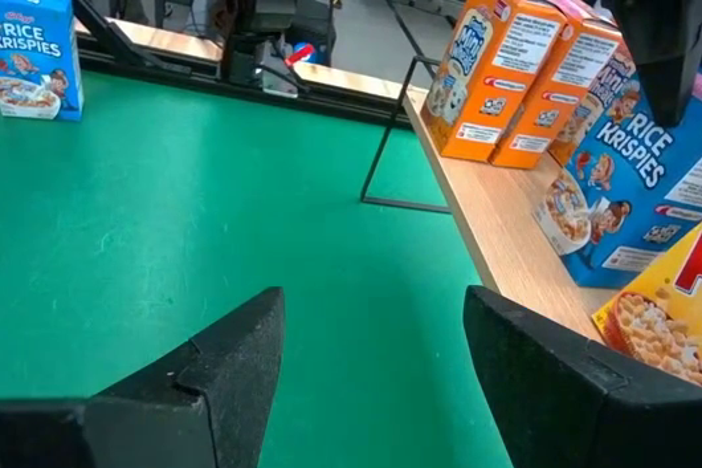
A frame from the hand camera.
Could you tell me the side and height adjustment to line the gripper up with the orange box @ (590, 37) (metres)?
right 0.156 / up 0.081
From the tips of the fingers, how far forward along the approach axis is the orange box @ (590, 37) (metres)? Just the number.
0.227
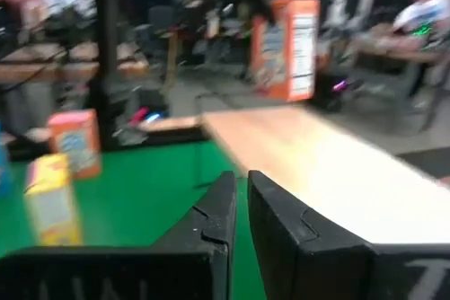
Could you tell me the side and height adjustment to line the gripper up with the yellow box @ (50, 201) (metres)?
left 0.210 / down 0.133
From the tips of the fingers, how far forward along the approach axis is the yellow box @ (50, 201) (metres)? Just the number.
0.196
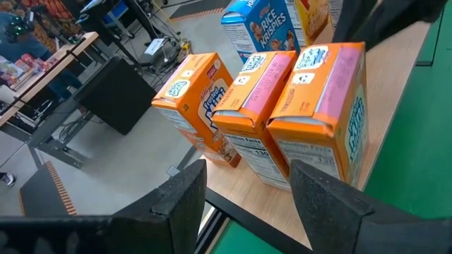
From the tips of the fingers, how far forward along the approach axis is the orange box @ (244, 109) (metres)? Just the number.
0.050
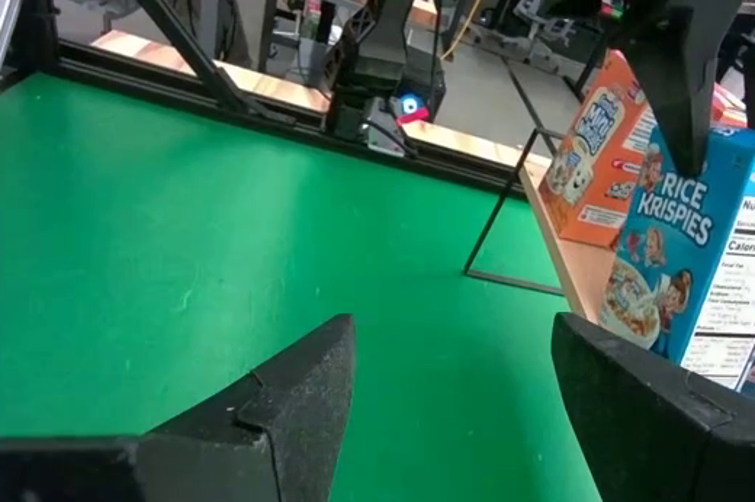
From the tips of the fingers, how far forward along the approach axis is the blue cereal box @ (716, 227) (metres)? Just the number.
0.105
